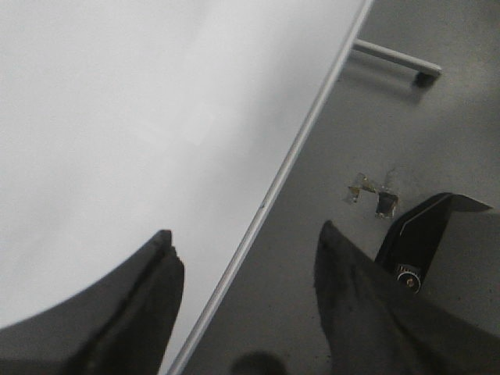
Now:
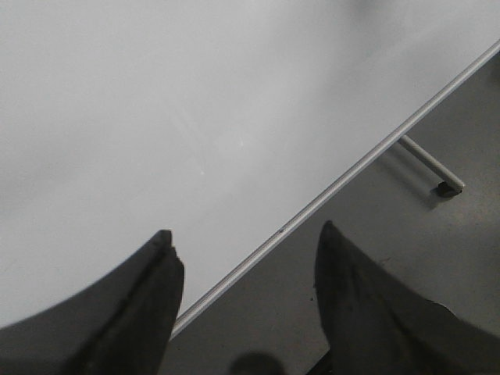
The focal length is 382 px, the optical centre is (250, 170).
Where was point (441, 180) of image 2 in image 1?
[416, 71]
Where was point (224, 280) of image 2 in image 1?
[226, 277]
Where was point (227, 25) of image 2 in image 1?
[101, 40]
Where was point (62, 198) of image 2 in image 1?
[17, 286]
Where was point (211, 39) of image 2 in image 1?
[90, 62]
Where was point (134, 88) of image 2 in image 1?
[33, 150]
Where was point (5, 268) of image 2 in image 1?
out of view
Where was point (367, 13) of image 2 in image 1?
out of view
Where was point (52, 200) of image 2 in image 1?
[8, 293]
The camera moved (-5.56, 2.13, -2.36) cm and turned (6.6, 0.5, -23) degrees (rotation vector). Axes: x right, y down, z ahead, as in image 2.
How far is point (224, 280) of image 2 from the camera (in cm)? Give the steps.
In image 1: (226, 277)
Lens distortion: small
With the camera's turn undone = (226, 277) rotated by (-6.6, -0.5, 23) degrees = (171, 306)
Disparity in x = 171 - 224 = -53 px
Pixels from centre = 171 - 250 = -79 px
Depth = (focal length * move right - pixels from centre * move ahead) / disparity = (382 * (-5.56) - (-79) * (-2.36)) / (-53) = (-2123.92 - 186.44) / (-53) = -2310.36 / (-53) = 43.6 cm
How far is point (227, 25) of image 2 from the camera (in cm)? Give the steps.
In image 1: (101, 40)
Lens distortion: small
With the camera's turn undone = (101, 40) rotated by (-6.6, -0.5, 23) degrees = (155, 40)
Disparity in x = 155 - 227 = -72 px
Pixels from centre = 155 - 250 = -95 px
Depth = (focal length * move right - pixels from centre * move ahead) / disparity = (382 * (-5.56) - (-95) * (-2.36)) / (-72) = (-2123.92 - 224.2) / (-72) = -2348.12 / (-72) = 32.6 cm
